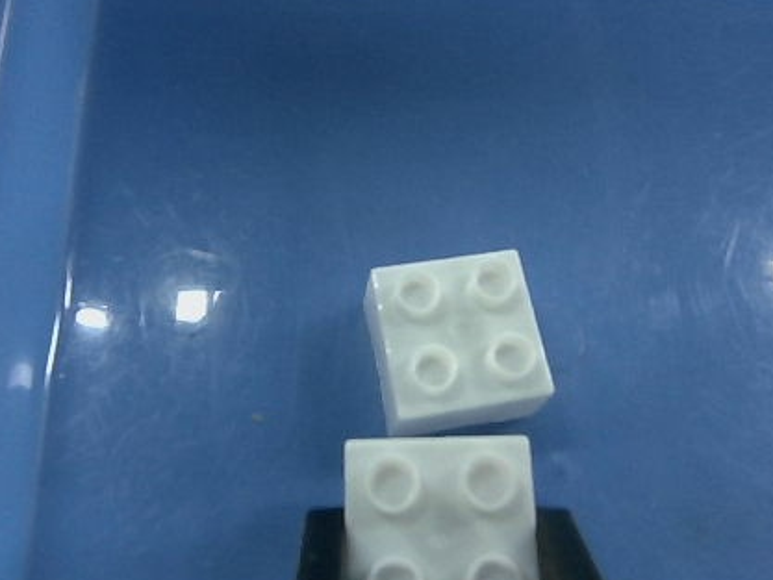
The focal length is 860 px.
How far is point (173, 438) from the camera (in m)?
0.180
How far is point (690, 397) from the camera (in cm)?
19.3
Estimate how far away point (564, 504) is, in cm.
18.1
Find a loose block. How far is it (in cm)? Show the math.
Location: (458, 338)
Edge pixels: (376, 354), (539, 329)
Size in the image = √((539 − 376)² + (354 − 329)²) = 165 px
Physical size ≈ 3.3 cm
Distance from the camera = focal length × physical size ÷ size in the image = 860 × 3.3 ÷ 165 = 17.2 cm
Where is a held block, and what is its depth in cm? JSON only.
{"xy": [443, 536], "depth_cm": 14.4}
